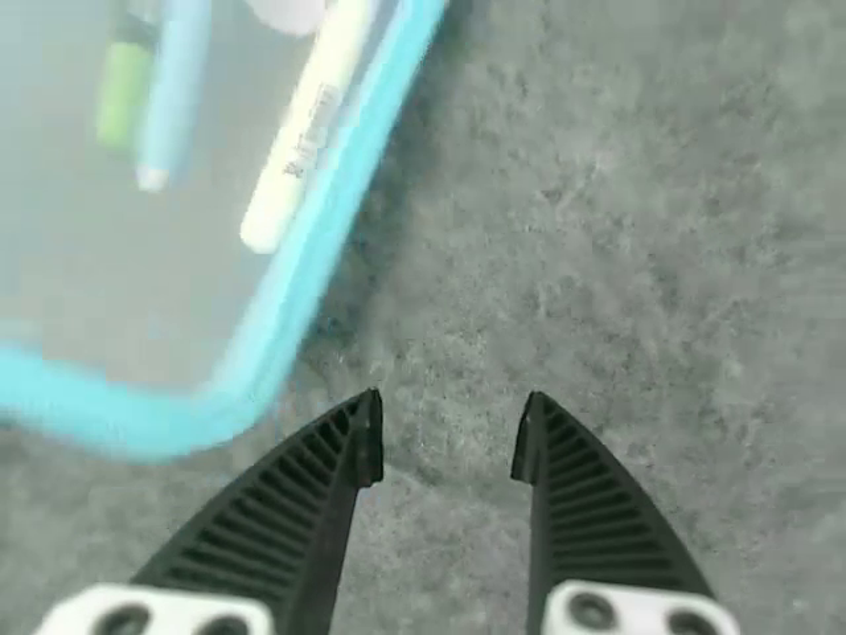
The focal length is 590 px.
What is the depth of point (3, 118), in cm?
17.6
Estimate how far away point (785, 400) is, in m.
0.214
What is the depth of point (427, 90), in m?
0.191
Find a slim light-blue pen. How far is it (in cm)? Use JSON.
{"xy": [187, 27], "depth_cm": 18.1}
